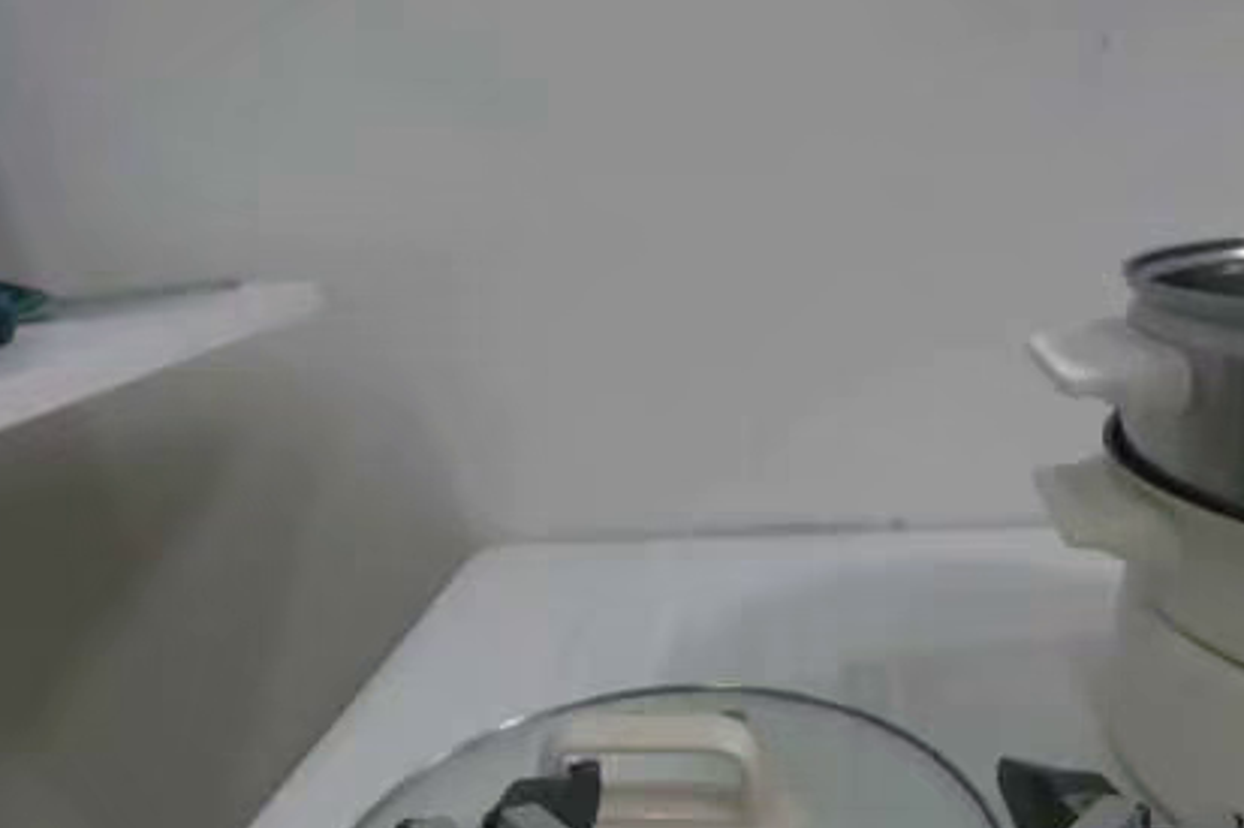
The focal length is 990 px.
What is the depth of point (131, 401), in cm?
73.3
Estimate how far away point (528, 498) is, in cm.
75.1
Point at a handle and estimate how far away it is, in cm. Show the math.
Pixel: (1106, 365)
Edge pixels: (1037, 365), (1188, 365)
Size in the image = 1188 - 1037 = 151 px
Actual size: about 5.4 cm
Distance = focal length * actual size / size in the image = 990 * 5.4 / 151 = 35.4 cm
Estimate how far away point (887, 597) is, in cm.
64.1
